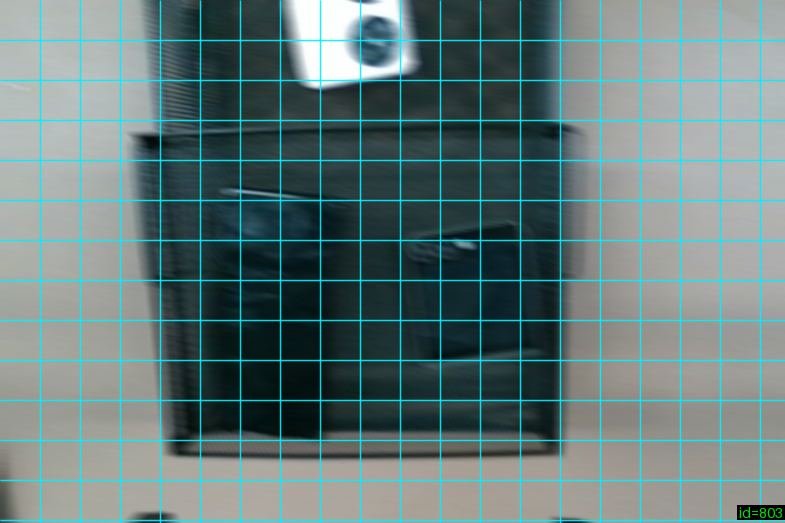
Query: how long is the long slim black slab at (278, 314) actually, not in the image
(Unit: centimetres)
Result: 15.1 centimeters
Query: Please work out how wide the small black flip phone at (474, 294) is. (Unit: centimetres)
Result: 7.1 centimeters
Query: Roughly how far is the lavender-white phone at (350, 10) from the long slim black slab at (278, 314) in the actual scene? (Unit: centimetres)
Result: 20.2 centimeters
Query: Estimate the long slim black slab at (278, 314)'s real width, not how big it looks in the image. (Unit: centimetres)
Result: 6.9 centimeters
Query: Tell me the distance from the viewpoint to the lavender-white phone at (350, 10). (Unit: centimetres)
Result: 41.9 centimeters
